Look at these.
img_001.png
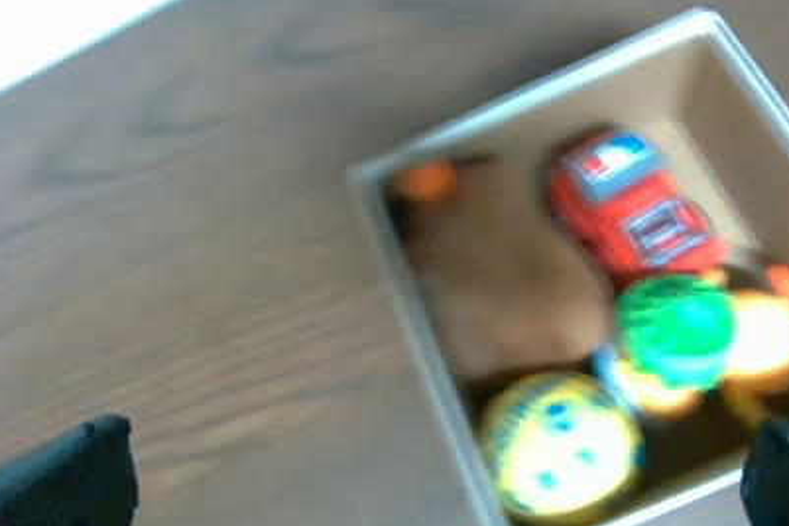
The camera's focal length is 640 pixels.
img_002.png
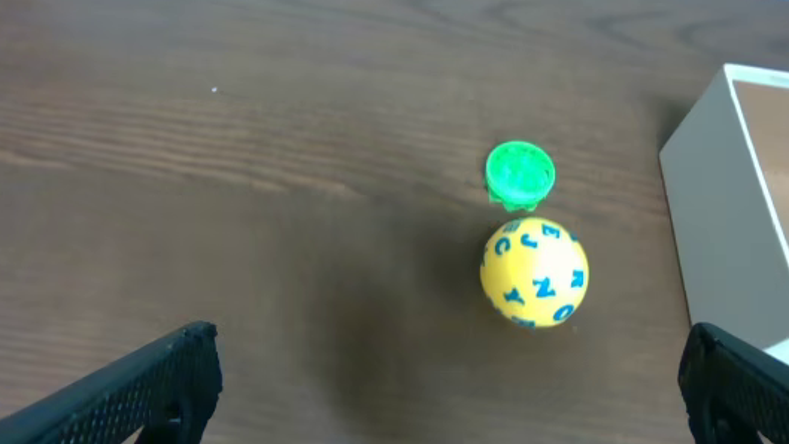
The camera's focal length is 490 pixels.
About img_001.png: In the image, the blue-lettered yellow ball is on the right.
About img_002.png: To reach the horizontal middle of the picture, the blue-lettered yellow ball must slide left.
